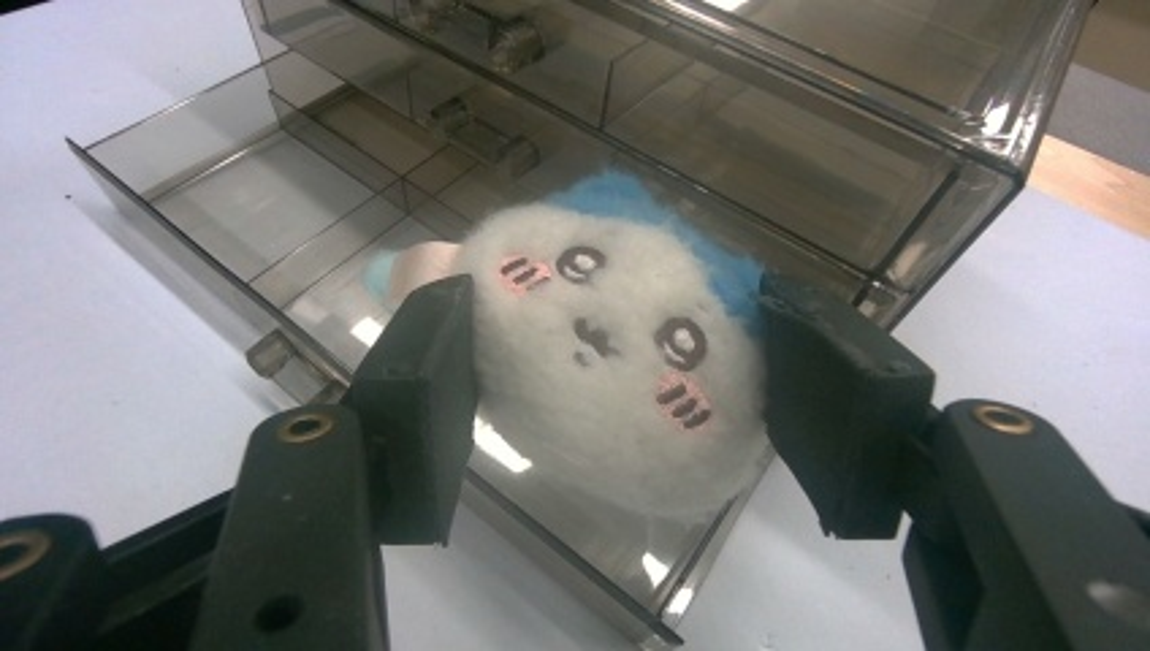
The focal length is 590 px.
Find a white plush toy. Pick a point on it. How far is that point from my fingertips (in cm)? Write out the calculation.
Where the fingertips would meet: at (620, 359), depth ≈ 11.2 cm
White plush toy: at (608, 367), depth ≈ 8.9 cm
Ahead = object depth - fingertip depth = 8.9 - 11.2 = -2.3 cm
Right of the fingertips ≈ -0.4 cm
Down from the fingertips ≈ 0.0 cm
Total distance = sqrt(ahead^2 + right^2 + down^2) = sqrt((-2.3)^2 + (-0.4)^2 + 0.0^2) = 2.3 cm
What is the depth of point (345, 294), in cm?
19.4
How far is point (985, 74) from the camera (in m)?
0.115
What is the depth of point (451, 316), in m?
0.085
